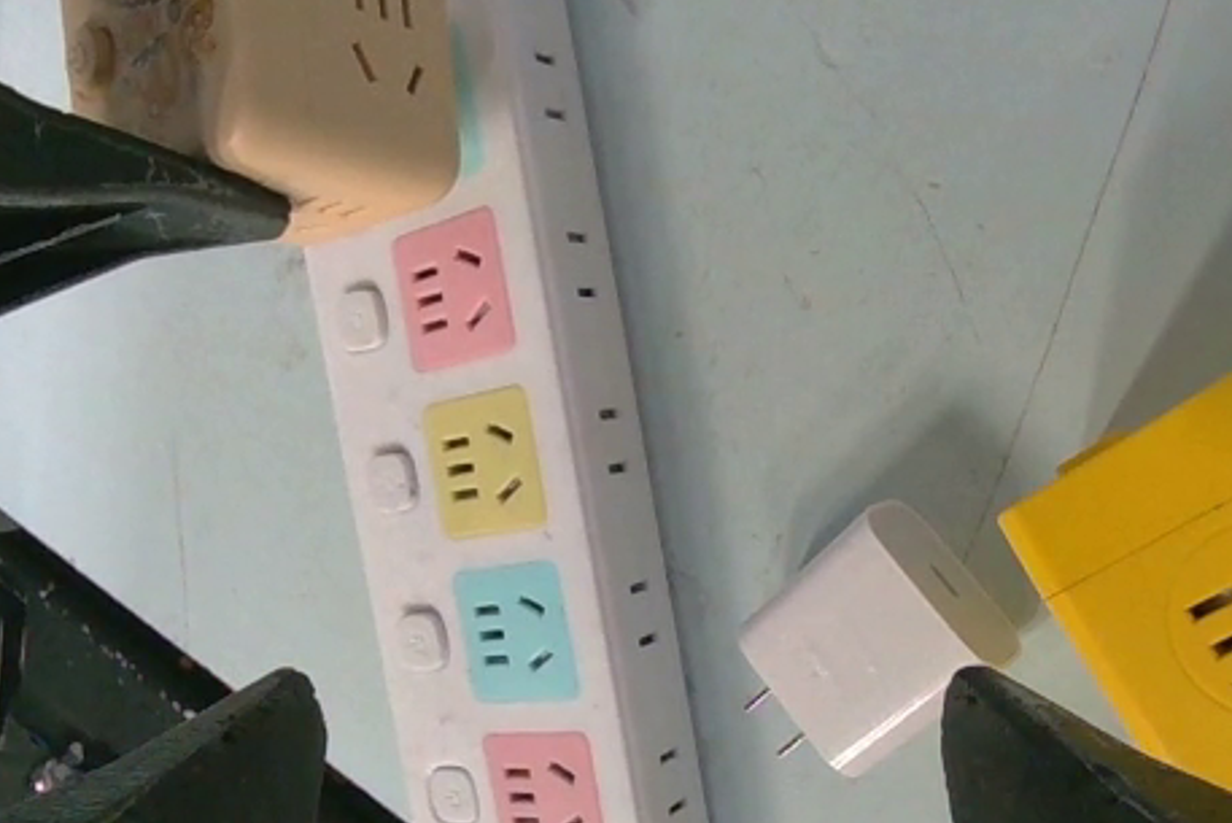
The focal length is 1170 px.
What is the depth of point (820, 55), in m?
0.25
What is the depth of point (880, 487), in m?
0.26
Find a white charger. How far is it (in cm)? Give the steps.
Location: (880, 619)
Edge pixels: (788, 714), (964, 564)
Apparent size = sqrt((964 - 788)^2 + (714 - 564)^2) = 231 px
True size ≈ 4.9 cm
Distance from the camera = focal length * true size / apparent size = 1170 * 4.9 / 231 = 24.8 cm
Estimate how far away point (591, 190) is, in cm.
27.6
